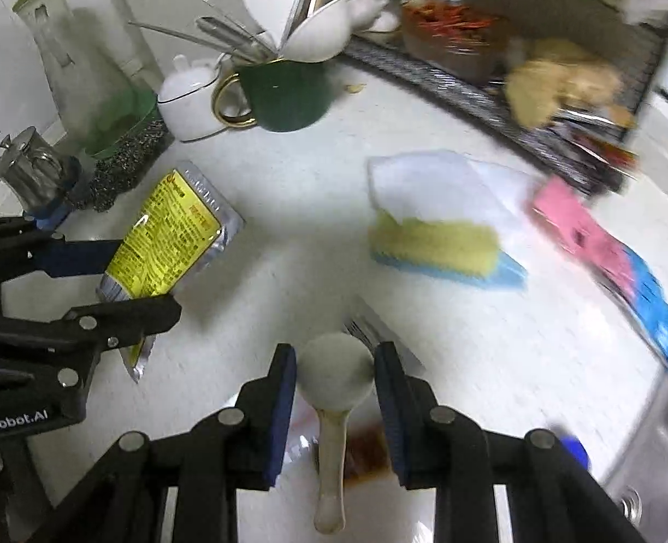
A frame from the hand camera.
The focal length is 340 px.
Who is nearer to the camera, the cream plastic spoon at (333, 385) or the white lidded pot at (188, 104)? The cream plastic spoon.
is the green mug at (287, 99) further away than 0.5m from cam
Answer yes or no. No.
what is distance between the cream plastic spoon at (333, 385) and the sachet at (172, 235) 0.09m.
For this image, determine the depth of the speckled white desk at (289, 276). 0.24m.
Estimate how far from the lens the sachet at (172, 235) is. 0.14m.
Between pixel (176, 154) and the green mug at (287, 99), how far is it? 0.15m.
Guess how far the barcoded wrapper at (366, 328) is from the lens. 0.22m.
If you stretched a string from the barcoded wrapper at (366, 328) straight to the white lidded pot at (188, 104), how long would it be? 0.28m.
